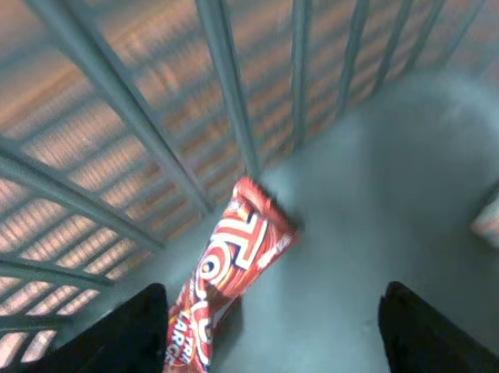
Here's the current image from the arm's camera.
### Distance from the end of the fingers to the snack at (253, 232), please.
Roughly 0.108 meters

